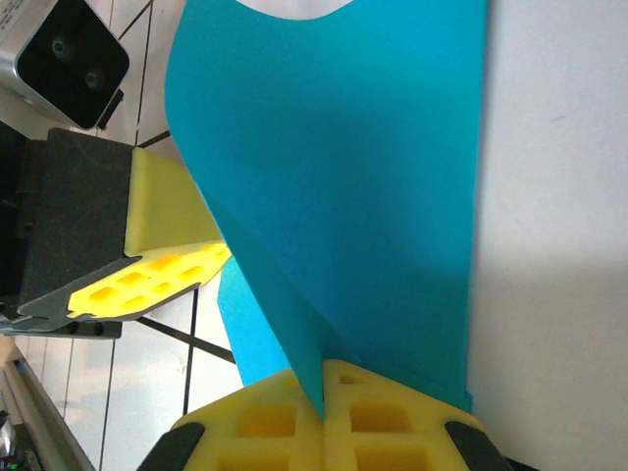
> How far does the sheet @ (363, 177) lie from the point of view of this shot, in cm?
10 cm
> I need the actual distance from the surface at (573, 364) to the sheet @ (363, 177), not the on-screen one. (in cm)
6 cm
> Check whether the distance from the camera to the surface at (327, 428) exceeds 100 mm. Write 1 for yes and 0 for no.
0
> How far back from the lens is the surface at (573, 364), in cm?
7 cm
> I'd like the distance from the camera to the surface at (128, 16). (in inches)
11 in
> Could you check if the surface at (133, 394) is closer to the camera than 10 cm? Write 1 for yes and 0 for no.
0
